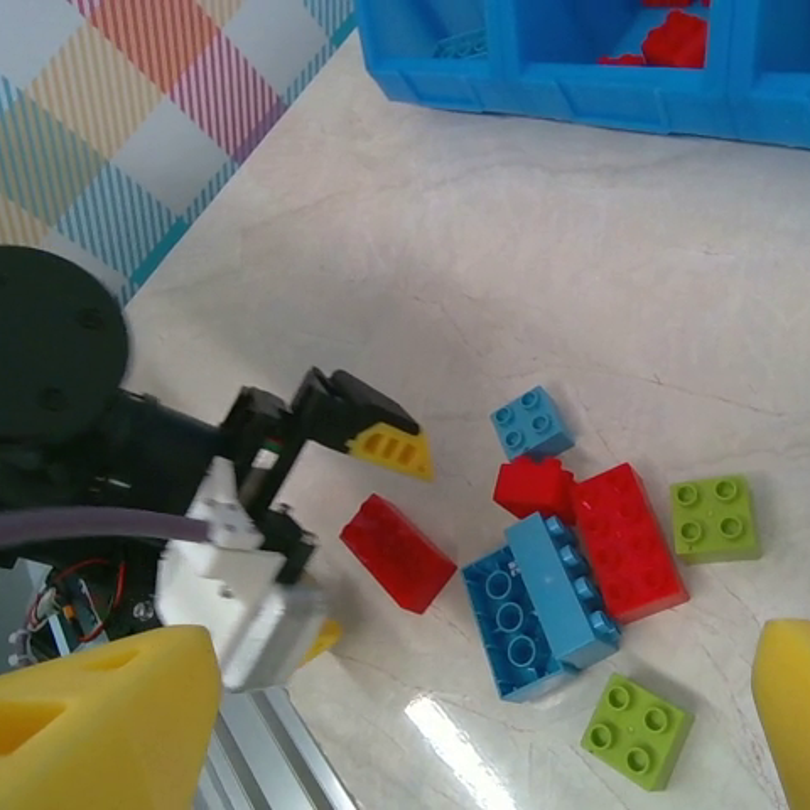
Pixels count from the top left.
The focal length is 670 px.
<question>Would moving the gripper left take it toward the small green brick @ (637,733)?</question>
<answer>no</answer>
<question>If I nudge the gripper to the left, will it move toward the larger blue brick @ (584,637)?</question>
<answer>no</answer>
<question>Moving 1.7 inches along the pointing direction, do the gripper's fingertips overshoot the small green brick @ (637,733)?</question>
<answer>no</answer>
